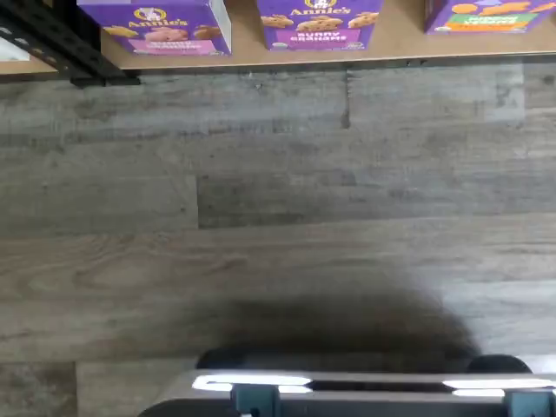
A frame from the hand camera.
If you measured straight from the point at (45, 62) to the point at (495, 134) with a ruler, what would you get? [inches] 25.6 inches
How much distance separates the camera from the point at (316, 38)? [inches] 26.8 inches
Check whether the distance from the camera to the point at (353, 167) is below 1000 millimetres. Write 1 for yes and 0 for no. 1
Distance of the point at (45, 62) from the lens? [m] 0.709 metres
